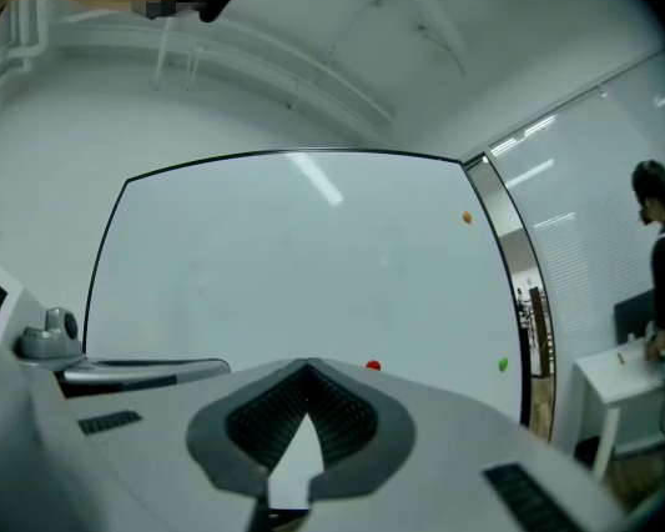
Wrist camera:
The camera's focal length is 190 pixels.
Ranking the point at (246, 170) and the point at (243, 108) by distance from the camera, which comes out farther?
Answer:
The point at (243, 108)
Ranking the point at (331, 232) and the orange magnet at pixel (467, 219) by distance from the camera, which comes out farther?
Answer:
The orange magnet at pixel (467, 219)
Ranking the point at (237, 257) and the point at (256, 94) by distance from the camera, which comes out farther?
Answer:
The point at (256, 94)
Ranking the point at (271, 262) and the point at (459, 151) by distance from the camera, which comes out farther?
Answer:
The point at (459, 151)
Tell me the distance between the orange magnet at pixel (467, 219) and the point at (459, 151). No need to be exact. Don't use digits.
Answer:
One hundred fifty-one centimetres
